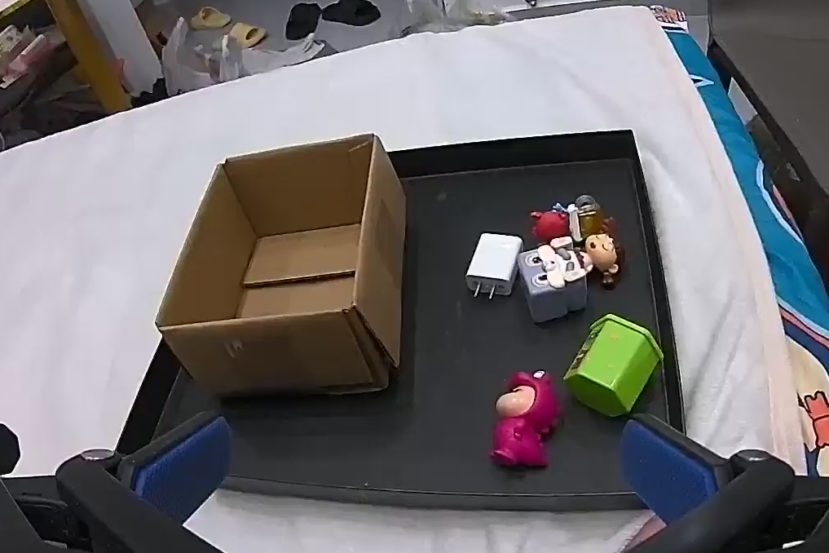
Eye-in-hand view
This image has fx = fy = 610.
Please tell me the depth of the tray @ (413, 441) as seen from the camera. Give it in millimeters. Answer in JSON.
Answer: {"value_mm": 408}
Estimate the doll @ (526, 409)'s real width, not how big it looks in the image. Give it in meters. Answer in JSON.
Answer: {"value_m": 0.038}
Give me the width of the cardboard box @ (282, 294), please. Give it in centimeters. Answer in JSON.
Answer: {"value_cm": 17.5}
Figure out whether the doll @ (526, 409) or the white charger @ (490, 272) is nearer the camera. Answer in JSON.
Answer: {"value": "doll"}
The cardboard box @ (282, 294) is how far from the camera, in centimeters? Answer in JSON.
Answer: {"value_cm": 51.6}
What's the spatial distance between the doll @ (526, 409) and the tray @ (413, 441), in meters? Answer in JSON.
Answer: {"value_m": 0.086}
